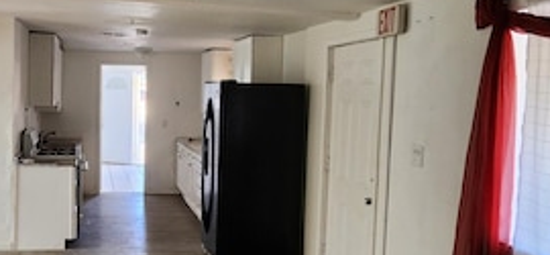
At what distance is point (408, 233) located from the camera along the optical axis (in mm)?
3598

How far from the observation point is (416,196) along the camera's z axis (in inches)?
138

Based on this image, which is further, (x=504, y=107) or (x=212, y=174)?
(x=212, y=174)

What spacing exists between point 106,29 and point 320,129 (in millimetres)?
2339

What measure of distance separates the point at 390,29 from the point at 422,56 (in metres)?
0.35

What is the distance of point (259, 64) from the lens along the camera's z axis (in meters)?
5.62

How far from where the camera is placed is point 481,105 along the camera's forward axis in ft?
9.12

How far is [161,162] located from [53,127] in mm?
1739

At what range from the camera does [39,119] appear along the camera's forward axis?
7.32m

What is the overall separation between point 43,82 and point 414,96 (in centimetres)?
408

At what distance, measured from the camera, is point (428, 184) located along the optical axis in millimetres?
3384

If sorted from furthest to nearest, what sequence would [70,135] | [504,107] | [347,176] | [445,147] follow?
[70,135]
[347,176]
[445,147]
[504,107]

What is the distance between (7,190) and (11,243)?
1.69ft

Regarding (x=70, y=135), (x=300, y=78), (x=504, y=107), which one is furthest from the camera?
(x=70, y=135)

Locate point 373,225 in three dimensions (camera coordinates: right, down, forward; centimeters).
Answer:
(62, 66, 403)

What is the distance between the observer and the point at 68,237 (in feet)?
16.6

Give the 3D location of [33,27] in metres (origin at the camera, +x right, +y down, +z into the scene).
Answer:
(-2.49, -1.05, 5.47)

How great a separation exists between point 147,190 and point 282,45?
3.76m

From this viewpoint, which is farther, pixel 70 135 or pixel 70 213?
pixel 70 135

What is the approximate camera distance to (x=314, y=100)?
4.99 meters

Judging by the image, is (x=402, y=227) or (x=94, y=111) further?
(x=94, y=111)

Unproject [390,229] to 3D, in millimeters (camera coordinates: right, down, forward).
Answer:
(686, 650, 3822)

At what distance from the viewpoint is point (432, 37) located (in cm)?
340
